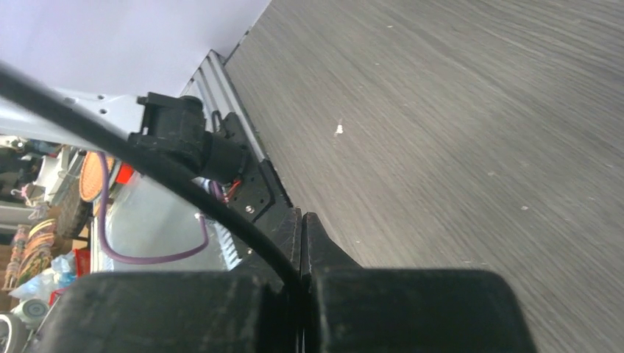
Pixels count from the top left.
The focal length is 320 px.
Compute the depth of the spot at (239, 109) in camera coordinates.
~515 millimeters.

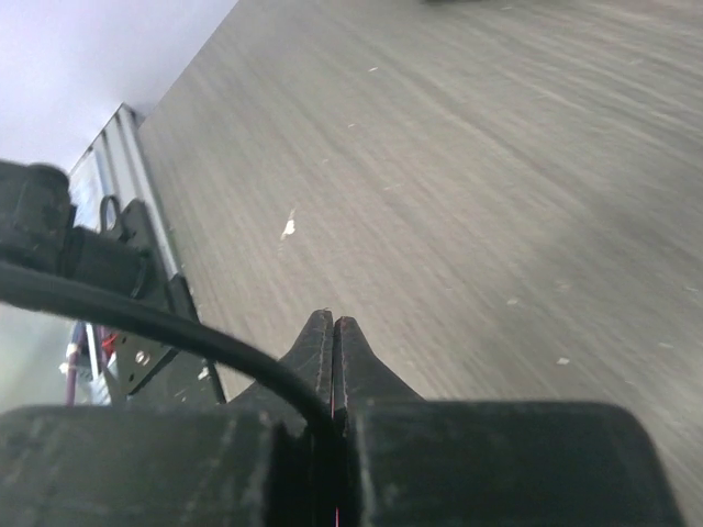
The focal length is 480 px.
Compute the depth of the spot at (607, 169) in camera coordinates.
~216 millimeters.

